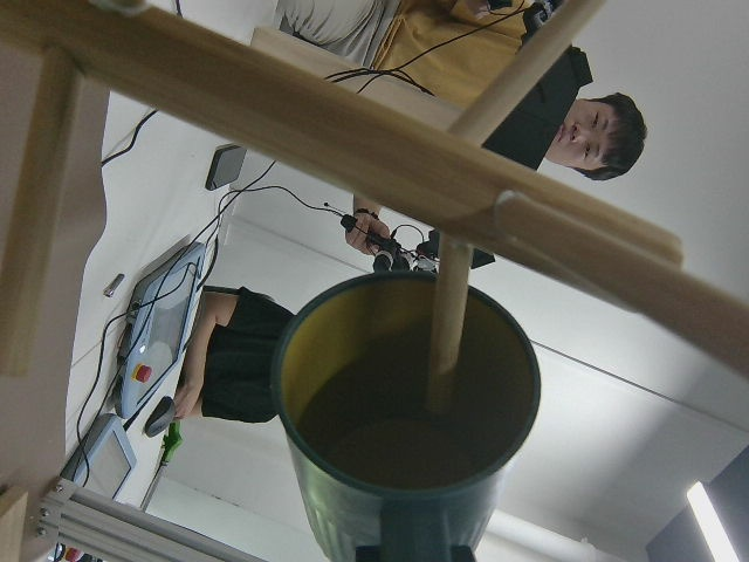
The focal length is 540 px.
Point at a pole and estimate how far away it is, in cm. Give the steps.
Position in the image: (351, 130)
Endpoints: (371, 195), (406, 118)
Apparent size = sqrt((406 - 371)**2 + (195 - 118)**2) = 85 px
Actual size ~ 2.1 cm
Depth = focal length * actual size / apparent size = 540 * 2.1 / 85 = 13.3 cm
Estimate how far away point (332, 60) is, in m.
0.961
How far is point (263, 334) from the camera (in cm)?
166.6
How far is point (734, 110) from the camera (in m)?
2.103
